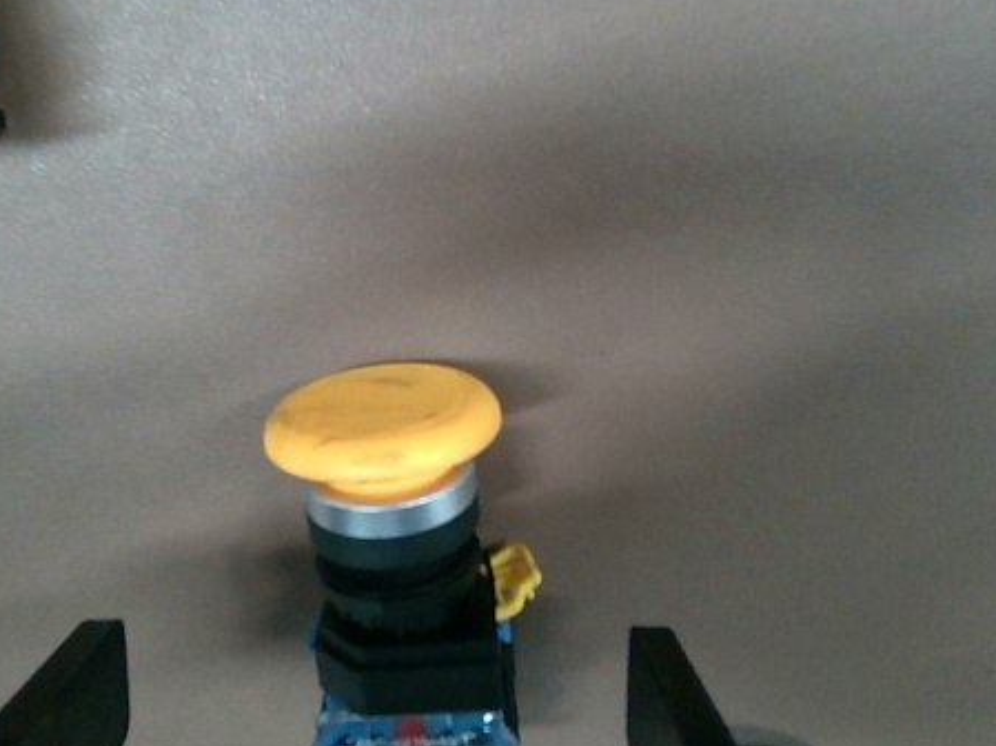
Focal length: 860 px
The depth at the round yellow-orange cap is 13.0 cm.
To point right at the round yellow-orange cap, the image-frame shift for the gripper is up.
